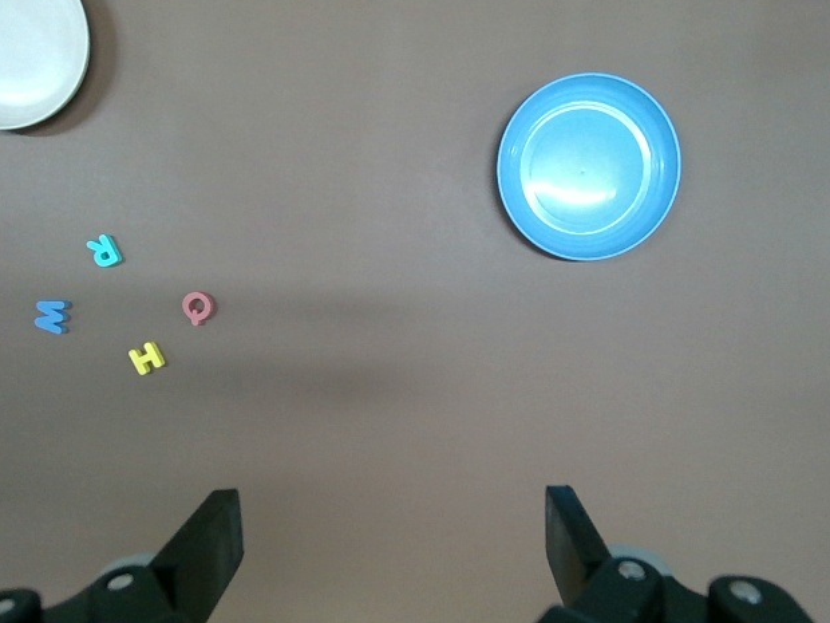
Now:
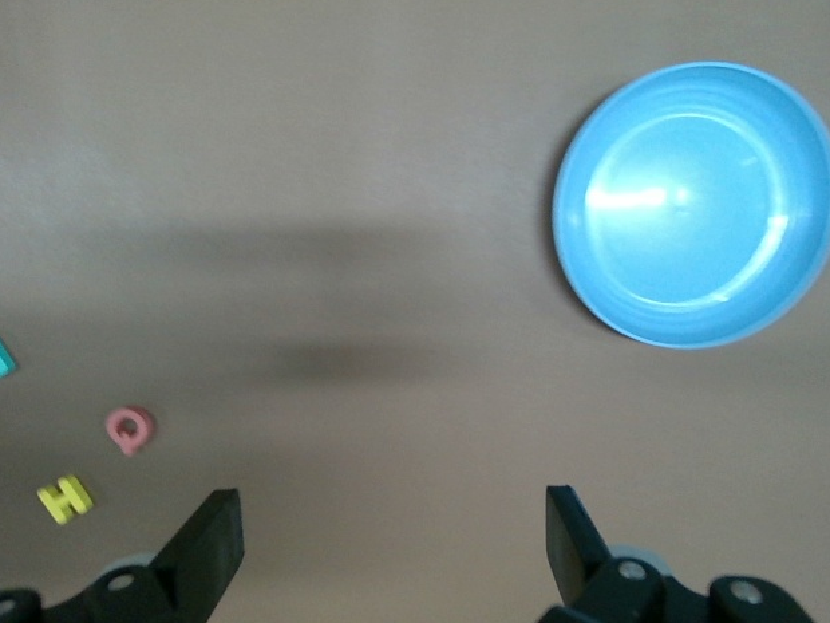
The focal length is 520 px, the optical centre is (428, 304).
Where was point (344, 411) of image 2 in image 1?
[350, 301]
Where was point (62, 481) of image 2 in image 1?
[147, 345]
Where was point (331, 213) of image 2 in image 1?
[349, 162]
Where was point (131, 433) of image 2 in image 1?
[199, 311]
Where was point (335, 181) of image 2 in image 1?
[353, 140]
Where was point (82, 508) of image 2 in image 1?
[158, 364]
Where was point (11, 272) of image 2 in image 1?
[127, 192]
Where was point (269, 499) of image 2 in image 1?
[292, 364]
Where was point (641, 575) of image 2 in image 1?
on the gripper
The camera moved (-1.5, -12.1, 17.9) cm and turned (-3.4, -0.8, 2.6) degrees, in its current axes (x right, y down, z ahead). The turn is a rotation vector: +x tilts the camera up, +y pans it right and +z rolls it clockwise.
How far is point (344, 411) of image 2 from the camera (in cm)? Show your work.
Match in image 1: (350, 301)
Lens distortion: small
Without the rotation = (350, 301) rotated by (3.4, 0.8, -2.6) degrees = (357, 274)
Shift in y = 274 - 411 = -137 px
Pixels from centre = 274 - 304 = -30 px
Depth = (focal length * move down - pixels from centre * move ahead) / shift = (520 * (-12.1) - (-30) * 17.9) / (-137) = (-6292 - (-537)) / (-137) = -5755 / (-137) = 42.0 cm
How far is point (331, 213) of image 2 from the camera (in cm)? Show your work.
Match in image 1: (349, 162)
Lens distortion: small
Without the rotation = (349, 162) rotated by (3.4, 0.8, -2.6) degrees = (348, 132)
Shift in y = 132 - 213 = -81 px
Pixels from centre = 132 - 304 = -172 px
Depth = (focal length * move down - pixels from centre * move ahead) / shift = (520 * (-12.1) - (-172) * 17.9) / (-81) = (-6292 - (-3078.8)) / (-81) = -3213.2 / (-81) = 39.7 cm
